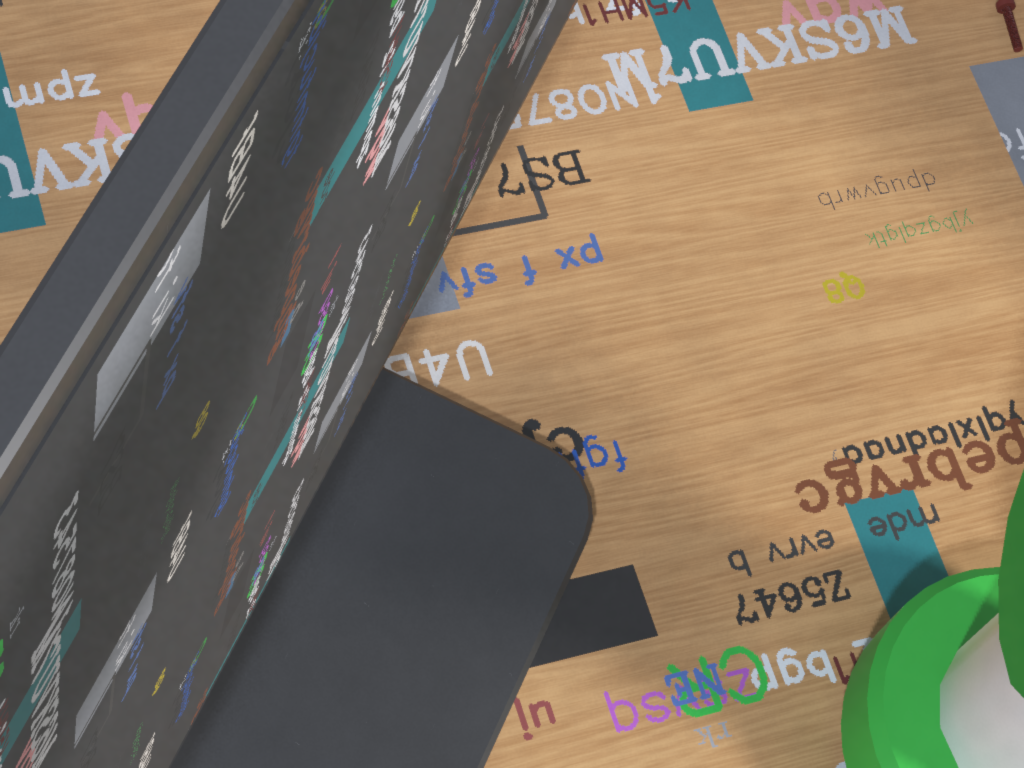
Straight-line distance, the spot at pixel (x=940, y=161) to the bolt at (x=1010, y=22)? 2.9 inches
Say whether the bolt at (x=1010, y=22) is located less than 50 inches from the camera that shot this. yes
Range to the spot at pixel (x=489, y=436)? 30.3 inches
